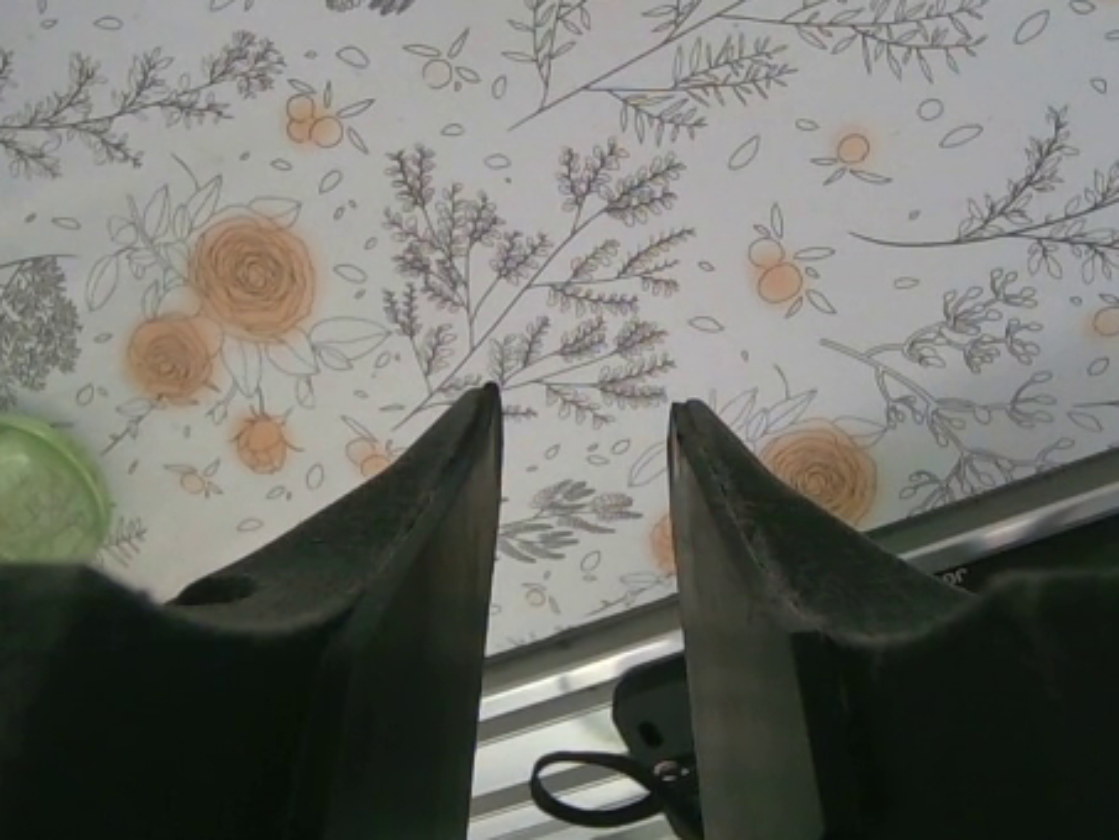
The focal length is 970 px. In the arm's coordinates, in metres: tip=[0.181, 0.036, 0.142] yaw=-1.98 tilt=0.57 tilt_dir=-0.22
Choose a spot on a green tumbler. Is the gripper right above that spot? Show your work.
Green tumbler: pixel (6, 492)
Going straight down, the gripper lands at: (647, 219)
Gap right in the picture ~ -0.192 m
Gap up in the picture ~ -0.085 m
Picture right, in the arm's axes = (cos(yaw), sin(yaw)) = (cos(-1.98), sin(-1.98)) = (-0.398, -0.917)
Picture up, in the arm's axes = (-sin(yaw), cos(yaw)) = (0.917, -0.398)
Move = gap right * picture right + gap up * picture up = -0.192 * (-0.398, -0.917) + (-0.085) * (0.917, -0.398) = (-0.002, 0.210) m
New position = tip + move = (0.181, 0.036) + (-0.002, 0.210) = (0.179, 0.246) m
Length of the move = sqrt((-0.002)**2 + 0.210**2) = 0.210 m
Lined up (within 0.02 m)? 0.210 >= 0.02, so no
